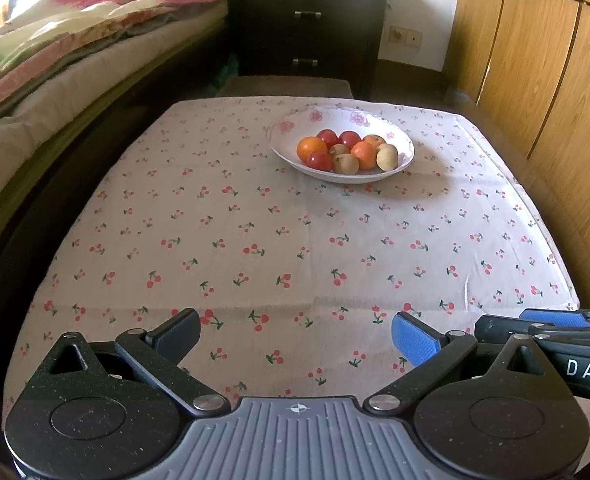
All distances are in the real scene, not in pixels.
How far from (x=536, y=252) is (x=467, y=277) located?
0.429ft

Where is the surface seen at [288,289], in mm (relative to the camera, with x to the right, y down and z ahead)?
(-6, 41, 245)

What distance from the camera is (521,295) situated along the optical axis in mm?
239

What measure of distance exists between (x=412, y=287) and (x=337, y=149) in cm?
18.3

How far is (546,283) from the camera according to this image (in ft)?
0.808

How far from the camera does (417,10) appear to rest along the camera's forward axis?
1067 millimetres

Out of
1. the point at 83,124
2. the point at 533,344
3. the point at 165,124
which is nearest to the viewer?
the point at 533,344

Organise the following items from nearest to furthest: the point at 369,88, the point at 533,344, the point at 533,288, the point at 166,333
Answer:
the point at 533,344 → the point at 166,333 → the point at 533,288 → the point at 369,88

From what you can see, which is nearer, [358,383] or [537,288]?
[358,383]

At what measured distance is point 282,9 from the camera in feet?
2.796

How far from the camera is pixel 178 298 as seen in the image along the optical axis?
23.2 cm

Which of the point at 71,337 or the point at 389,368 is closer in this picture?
the point at 71,337

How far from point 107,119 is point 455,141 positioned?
0.557 m

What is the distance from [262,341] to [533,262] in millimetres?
316

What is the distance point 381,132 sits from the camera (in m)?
0.397

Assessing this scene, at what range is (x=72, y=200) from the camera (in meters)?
0.291

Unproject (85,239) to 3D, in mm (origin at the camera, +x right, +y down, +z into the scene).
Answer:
(-225, -2, 262)

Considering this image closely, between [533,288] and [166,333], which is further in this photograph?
[533,288]

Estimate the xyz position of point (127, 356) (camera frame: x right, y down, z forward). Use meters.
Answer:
(-0.052, 0.036, 0.077)

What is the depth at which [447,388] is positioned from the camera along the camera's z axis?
2.37 inches

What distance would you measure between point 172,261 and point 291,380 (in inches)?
5.86

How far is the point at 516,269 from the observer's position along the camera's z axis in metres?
0.263

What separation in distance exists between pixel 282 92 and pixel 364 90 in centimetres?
69.0
